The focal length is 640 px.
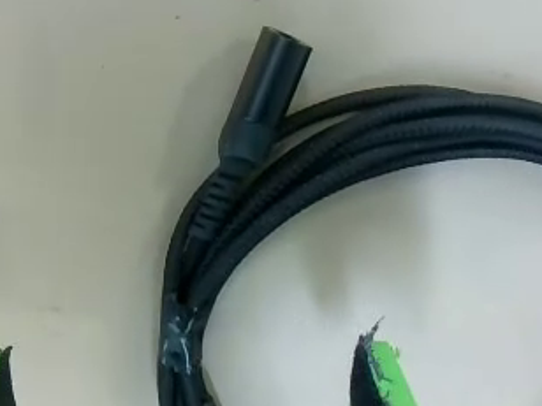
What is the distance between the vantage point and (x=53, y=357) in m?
0.180

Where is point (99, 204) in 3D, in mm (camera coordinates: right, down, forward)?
(-46, 1, 167)

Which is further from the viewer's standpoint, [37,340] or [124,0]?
[37,340]

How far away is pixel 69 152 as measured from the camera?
0.532 ft

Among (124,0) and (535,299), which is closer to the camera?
(124,0)

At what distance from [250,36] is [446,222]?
0.075m

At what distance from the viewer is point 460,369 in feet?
0.633

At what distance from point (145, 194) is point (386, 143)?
0.064 m

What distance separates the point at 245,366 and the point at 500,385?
0.281 feet

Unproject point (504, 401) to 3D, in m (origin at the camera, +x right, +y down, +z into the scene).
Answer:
(0.080, 0.067, 0.199)

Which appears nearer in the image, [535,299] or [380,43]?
[380,43]

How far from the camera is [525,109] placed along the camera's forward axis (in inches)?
6.31

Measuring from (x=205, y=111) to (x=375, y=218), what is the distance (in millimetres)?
55

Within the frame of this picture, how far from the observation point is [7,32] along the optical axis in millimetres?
151

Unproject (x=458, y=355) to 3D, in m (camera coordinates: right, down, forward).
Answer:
(0.060, 0.048, 0.191)

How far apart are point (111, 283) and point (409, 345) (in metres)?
0.090

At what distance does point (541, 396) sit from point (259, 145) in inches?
5.32

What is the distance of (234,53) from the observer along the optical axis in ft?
0.519

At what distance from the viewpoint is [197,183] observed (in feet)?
0.550

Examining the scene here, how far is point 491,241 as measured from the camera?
0.591 ft

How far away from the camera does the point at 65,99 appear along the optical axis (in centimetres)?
15.8
